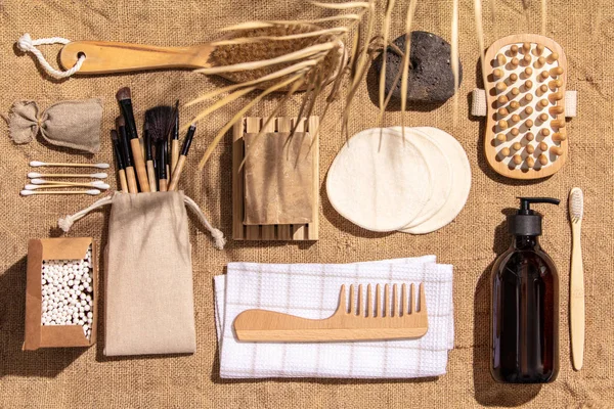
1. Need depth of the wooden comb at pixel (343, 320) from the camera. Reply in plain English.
Somewhere near 93.0 centimetres.
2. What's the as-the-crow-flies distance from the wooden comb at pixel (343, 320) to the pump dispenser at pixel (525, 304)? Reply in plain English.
It comes to 17.5 centimetres.
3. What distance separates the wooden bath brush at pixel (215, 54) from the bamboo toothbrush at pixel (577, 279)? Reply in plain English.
Best guess: 42.0 centimetres.
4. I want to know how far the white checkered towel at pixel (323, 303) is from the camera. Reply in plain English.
I'd say 94.1 centimetres.
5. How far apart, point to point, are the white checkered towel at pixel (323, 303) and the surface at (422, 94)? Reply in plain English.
Roughly 22.6 centimetres in a straight line.
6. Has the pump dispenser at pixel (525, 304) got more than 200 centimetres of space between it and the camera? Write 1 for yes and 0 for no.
0
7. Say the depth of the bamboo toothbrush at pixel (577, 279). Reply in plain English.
94.2 centimetres.
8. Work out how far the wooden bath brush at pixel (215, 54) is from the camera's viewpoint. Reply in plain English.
Its depth is about 93.6 centimetres.
